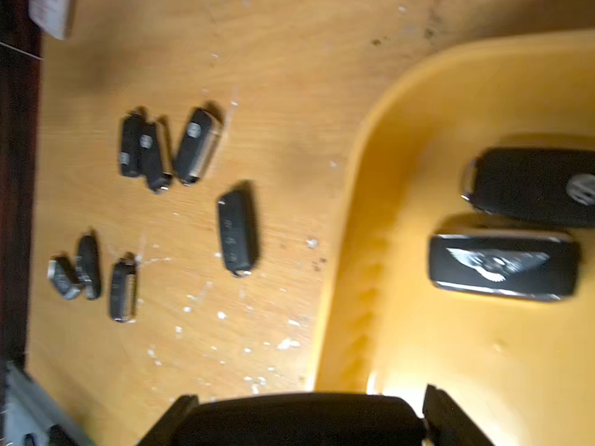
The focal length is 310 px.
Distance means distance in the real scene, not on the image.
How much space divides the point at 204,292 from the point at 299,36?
225mm

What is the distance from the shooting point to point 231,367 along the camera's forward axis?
0.273 metres

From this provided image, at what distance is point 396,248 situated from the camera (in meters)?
0.192

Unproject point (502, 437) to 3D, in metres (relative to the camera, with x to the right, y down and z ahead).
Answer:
(0.113, 0.110, 0.161)

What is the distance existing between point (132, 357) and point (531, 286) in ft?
1.308

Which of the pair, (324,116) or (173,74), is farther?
(173,74)

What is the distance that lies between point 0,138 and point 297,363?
2.122ft

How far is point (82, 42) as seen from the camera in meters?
0.443

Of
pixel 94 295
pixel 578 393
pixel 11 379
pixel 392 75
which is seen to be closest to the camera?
pixel 578 393

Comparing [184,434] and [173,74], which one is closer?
[184,434]

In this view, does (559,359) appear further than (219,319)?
No

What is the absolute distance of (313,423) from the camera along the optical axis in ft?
0.229

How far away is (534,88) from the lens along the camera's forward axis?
131 mm

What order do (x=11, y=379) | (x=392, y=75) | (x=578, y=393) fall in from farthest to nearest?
(x=11, y=379) > (x=392, y=75) > (x=578, y=393)

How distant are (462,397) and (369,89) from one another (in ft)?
0.623

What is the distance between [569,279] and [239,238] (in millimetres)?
206

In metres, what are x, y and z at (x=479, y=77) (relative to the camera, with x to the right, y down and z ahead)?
(0.078, -0.058, 0.132)

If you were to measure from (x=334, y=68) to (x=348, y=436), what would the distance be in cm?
21.9

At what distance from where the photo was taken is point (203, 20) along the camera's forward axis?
0.306 meters

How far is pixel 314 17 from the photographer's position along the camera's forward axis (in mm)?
236

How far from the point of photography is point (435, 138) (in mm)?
177

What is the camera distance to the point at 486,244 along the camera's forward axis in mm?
151

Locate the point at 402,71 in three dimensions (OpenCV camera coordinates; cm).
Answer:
(6.8, -9.1, 19.9)
